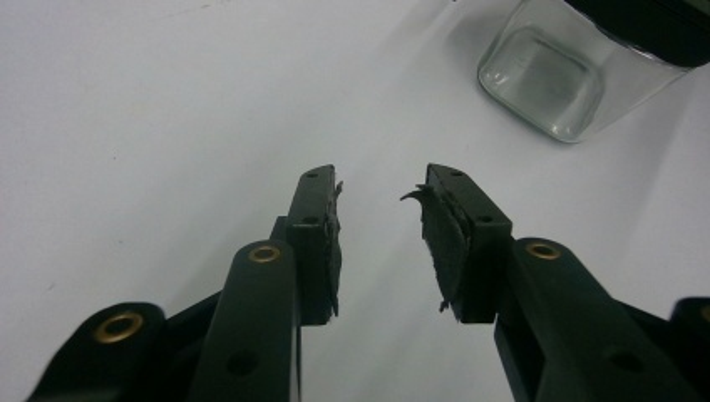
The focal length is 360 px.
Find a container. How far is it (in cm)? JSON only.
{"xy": [642, 37], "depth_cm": 12.9}
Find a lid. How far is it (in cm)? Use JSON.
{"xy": [662, 27], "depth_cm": 12.4}
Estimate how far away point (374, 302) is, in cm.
15.6
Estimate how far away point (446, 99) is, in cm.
19.8
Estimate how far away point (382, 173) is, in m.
0.178
